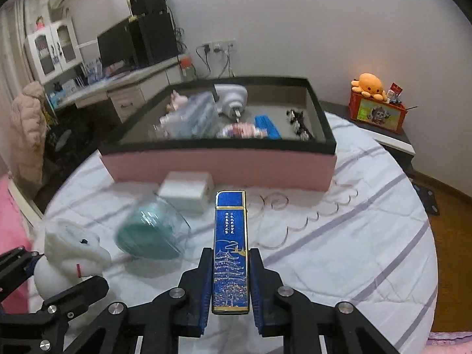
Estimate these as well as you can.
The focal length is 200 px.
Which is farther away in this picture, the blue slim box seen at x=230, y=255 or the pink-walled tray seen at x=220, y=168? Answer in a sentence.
The pink-walled tray is more distant.
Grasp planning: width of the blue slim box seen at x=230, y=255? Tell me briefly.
Approximately 1.9 centimeters.
